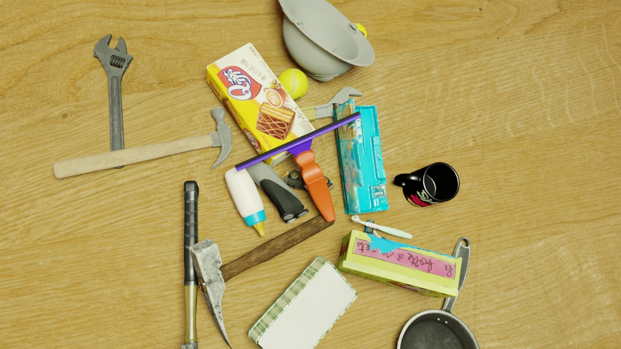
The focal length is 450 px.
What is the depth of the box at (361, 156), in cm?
90.3
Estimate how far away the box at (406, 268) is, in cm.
87.0
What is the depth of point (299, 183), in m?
0.894
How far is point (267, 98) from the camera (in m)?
0.862
